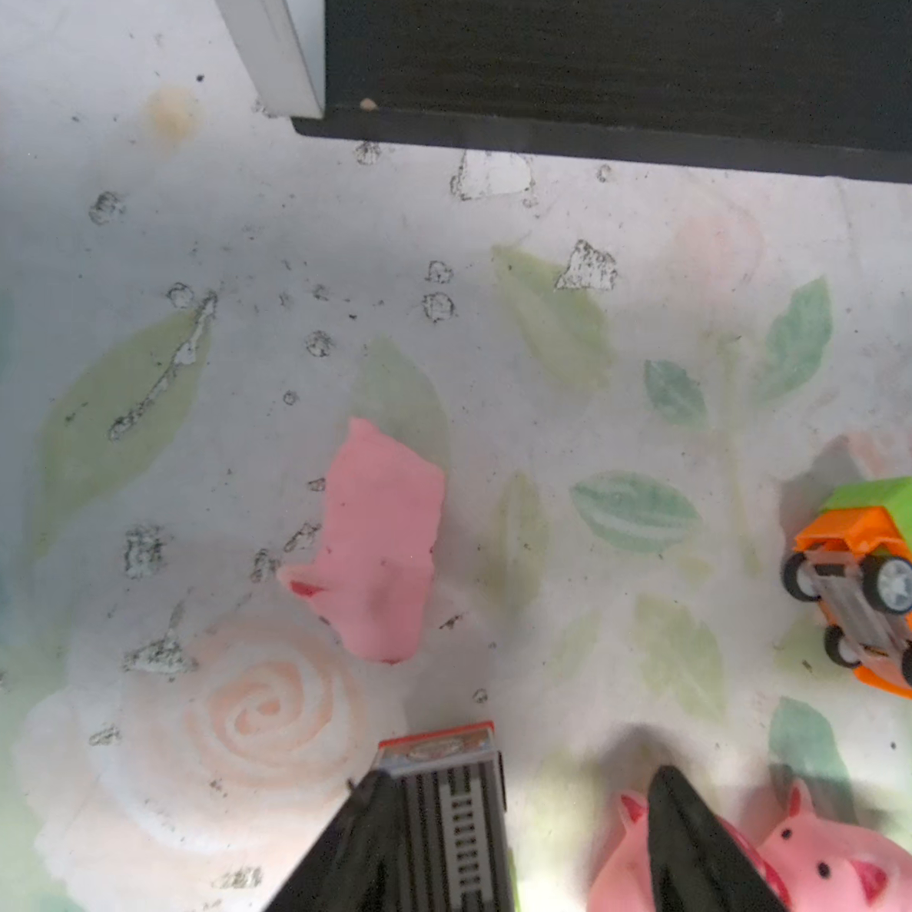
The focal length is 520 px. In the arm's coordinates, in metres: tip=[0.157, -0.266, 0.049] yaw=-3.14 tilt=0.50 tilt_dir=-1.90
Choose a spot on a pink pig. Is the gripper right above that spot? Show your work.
Pink pig: pixel (362, 583)
Where the gripper would land: (495, 694)
Gap right in the picture ≈ -0.030 m
Gap up in the picture ≈ 0.032 m
Picture right, in the arm's axes = (cos(yaw), sin(yaw)) = (cos(-3.14), sin(-3.14)) = (-1.000, -0.002)
Picture up, in the arm's axes = (-sin(yaw), cos(yaw)) = (0.002, -1.000)
Move = gap right * picture right + gap up * picture up = -0.030 * (-1.000, -0.002) + 0.032 * (0.002, -1.000) = (0.030, -0.032) m
Target = tip + move = (0.157, -0.266) + (0.030, -0.032) = (0.187, -0.298) m
Distance to move = sqrt(0.030^2 + (-0.032)^2) = 0.044 m
Lined up (within 0.02 m)? 0.044 >= 0.02, so no
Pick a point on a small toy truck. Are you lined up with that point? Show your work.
Small toy truck: pixel (873, 564)
Where the gripper would land: (495, 694)
Gap right in the picture ≈ 0.086 m
Gap up in the picture ≈ 0.033 m
Picture right, in the arm's axes = (cos(yaw), sin(yaw)) = (cos(-3.14), sin(-3.14)) = (-1.000, -0.002)
Picture up, in the arm's axes = (-sin(yaw), cos(yaw)) = (0.002, -1.000)
Move = gap right * picture right + gap up * picture up = 0.086 * (-1.000, -0.002) + 0.033 * (0.002, -1.000) = (-0.086, -0.033) m
Target = tip + move = (0.157, -0.266) + (-0.086, -0.033) = (0.071, -0.299) m
Distance to move = sqrt((-0.086)^2 + (-0.033)^2) = 0.092 m
Lined up (within 0.02 m)? 0.092 >= 0.02, so no
